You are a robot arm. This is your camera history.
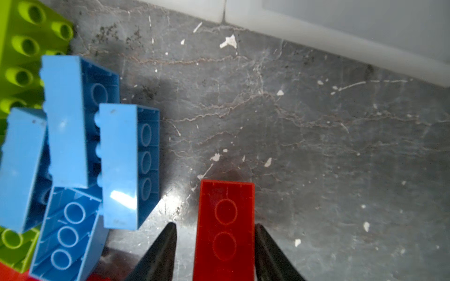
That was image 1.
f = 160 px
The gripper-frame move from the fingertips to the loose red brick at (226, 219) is 0.3 inches to the right, 0.5 inches up and 0.1 inches back.
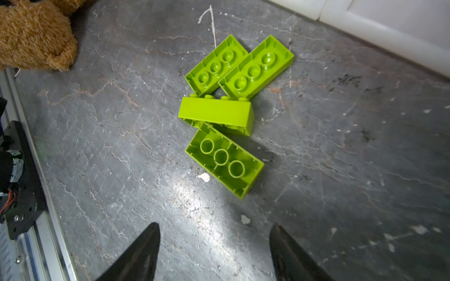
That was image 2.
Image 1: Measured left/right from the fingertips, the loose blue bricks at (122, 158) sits 1.9 inches to the left.
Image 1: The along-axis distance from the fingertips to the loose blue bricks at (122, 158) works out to 0.3 inches.
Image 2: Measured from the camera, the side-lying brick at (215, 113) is 5.1 inches away.
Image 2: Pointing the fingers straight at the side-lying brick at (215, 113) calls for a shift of 0.0 inches to the right and 1.9 inches up.
